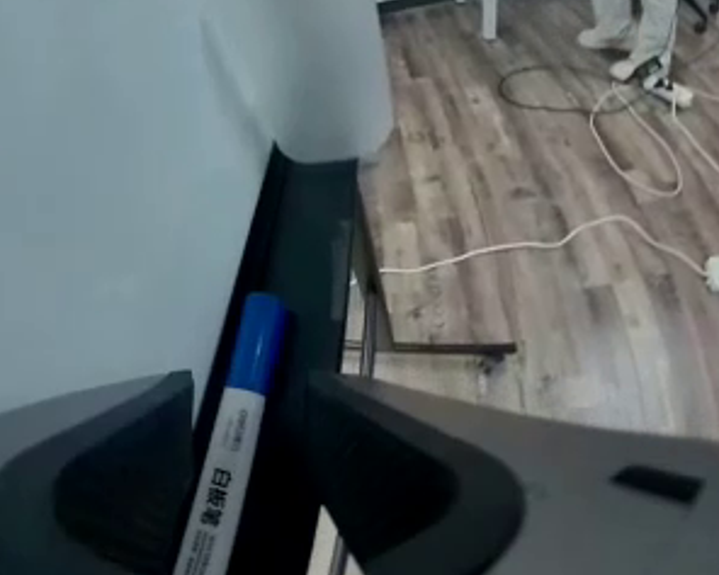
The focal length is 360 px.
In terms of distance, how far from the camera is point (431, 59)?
5.241 feet

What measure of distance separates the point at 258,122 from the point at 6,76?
0.132 metres

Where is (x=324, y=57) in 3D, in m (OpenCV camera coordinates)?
(-0.010, -0.094, 0.133)

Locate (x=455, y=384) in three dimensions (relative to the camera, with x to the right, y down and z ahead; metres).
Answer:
(0.243, 0.245, 0.973)

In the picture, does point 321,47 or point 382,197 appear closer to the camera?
point 321,47

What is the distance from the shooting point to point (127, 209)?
8.8cm

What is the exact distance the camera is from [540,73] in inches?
56.44

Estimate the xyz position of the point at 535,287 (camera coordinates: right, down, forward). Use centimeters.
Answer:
(49.0, 1.3, 105.2)

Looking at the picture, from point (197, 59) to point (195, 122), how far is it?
28 millimetres

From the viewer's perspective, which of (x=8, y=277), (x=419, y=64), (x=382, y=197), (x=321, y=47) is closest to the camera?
(x=8, y=277)

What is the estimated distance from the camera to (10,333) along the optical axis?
54 millimetres

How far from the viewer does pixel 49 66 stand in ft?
0.177

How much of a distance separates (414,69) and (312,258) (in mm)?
1764

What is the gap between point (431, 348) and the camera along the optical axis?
0.931 metres

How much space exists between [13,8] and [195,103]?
0.078 metres

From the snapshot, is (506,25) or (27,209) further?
(506,25)

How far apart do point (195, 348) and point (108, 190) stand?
0.067 meters

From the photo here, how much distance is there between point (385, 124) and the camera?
7.14 inches

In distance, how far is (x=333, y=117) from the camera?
0.161 metres

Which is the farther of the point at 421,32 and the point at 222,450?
the point at 421,32

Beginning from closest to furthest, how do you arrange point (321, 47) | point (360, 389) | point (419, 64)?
point (360, 389) < point (321, 47) < point (419, 64)

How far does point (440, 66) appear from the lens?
5.136 feet

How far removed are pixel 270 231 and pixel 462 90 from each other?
1.595m
